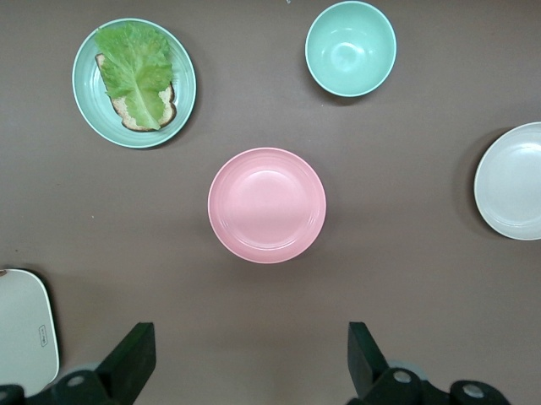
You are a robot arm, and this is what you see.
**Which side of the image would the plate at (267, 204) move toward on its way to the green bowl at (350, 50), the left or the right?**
right

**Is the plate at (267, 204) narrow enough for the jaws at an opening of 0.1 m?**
no

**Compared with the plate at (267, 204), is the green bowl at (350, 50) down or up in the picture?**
up

